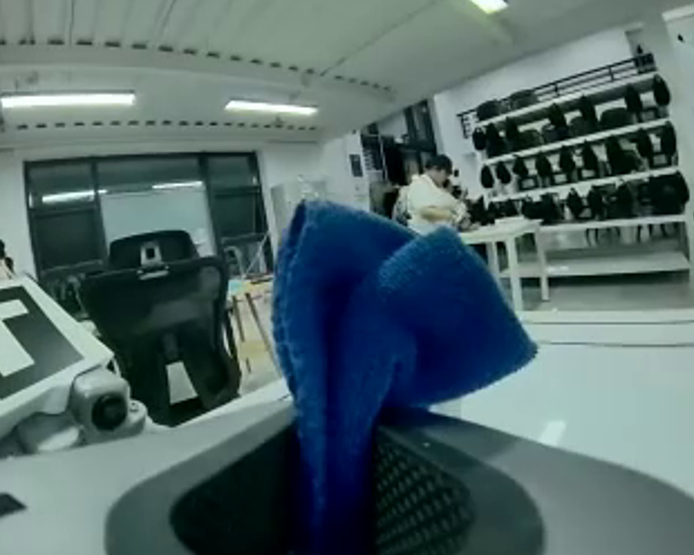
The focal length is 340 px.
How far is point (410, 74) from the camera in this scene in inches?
154.40

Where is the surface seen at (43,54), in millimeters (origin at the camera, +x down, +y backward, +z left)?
(-1692, -1748, 2409)

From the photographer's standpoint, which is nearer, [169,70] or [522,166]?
[169,70]

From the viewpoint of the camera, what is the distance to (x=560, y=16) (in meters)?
2.608

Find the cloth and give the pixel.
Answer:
[377, 323]

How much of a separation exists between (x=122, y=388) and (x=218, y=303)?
45.13 inches

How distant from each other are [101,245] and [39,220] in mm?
910

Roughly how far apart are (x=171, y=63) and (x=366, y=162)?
3.134 meters

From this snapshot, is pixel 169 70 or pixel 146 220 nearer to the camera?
pixel 169 70

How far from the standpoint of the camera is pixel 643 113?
7.039ft

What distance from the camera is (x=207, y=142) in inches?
171.93

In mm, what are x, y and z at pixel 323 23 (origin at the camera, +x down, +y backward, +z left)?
(-2277, -2535, 204)

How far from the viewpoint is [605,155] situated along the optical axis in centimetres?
255.3

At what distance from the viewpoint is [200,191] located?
4.611m

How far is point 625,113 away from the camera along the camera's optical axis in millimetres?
2238

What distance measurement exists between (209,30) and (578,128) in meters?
3.402

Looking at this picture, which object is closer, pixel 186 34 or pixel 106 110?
pixel 186 34

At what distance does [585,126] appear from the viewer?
8.220ft
